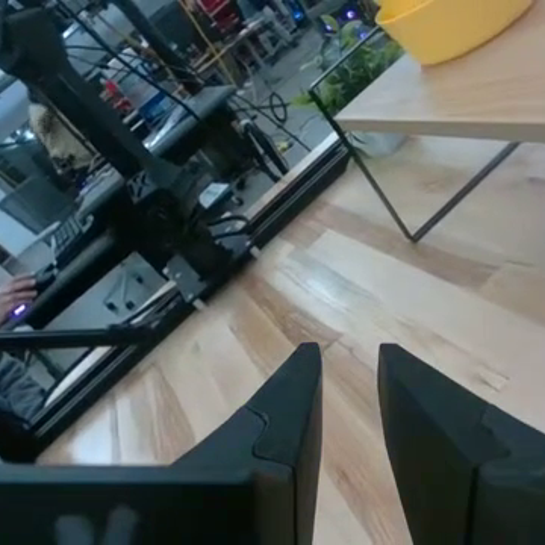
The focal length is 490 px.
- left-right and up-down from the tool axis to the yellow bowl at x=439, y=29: 8.1 centimetres right / 9.5 centimetres up.
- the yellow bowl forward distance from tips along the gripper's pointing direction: 26.6 centimetres.
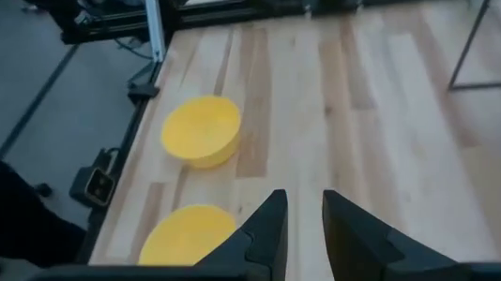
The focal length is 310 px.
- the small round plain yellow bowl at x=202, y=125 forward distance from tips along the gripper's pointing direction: 38.7 centimetres.
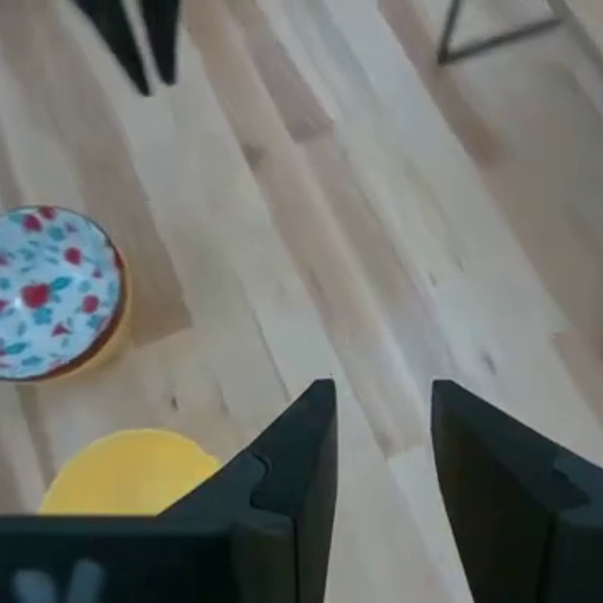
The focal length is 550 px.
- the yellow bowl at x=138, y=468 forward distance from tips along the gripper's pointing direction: 20.3 centimetres.
